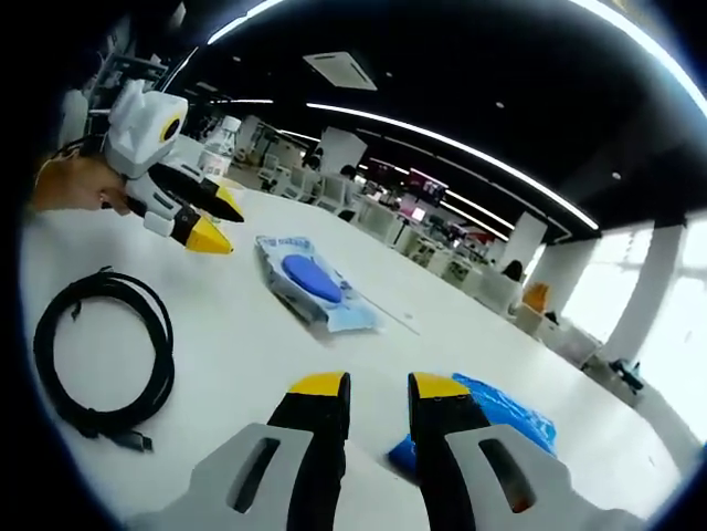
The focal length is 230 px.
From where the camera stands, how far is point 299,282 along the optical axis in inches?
11.27

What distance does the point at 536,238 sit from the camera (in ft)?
12.197

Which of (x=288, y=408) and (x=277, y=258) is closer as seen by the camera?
(x=288, y=408)

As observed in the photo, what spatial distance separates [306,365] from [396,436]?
9.7 centimetres

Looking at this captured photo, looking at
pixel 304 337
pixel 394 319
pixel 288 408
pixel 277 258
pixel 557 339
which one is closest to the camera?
pixel 288 408

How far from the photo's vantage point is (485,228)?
4239 millimetres

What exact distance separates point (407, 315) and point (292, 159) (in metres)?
4.774

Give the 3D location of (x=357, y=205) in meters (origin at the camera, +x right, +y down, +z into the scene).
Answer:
(-0.198, -0.836, 2.988)

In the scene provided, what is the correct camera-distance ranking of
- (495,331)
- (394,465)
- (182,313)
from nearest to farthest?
(394,465) < (182,313) < (495,331)

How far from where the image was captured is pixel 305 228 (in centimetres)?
65.2

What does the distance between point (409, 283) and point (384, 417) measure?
1.642 ft

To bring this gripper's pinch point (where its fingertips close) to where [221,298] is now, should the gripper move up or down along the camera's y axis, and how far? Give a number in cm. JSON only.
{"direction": "up", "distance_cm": 2.6}

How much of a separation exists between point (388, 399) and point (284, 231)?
1.460 ft

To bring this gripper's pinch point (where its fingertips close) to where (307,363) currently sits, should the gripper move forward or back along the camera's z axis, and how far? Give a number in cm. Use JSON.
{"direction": "forward", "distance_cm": 6.1}

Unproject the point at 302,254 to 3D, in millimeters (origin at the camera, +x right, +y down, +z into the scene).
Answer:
(-120, -24, 386)

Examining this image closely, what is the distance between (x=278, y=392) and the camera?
0.144 metres

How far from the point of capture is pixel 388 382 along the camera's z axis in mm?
218

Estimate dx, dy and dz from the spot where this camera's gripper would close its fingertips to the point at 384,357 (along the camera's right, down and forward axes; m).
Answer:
(0.003, 0.047, 0.130)

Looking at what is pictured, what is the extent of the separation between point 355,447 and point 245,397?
8.3 cm

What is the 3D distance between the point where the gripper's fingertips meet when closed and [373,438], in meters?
0.074

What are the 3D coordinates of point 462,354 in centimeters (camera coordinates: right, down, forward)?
(15.4, 14.7, 36.2)

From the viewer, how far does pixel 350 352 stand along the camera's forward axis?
23.7 centimetres

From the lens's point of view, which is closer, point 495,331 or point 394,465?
point 394,465

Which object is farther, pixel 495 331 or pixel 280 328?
pixel 495 331

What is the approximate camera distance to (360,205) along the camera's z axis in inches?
117.37

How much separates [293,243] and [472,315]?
0.567 m

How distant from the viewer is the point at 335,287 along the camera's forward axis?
1.067 ft
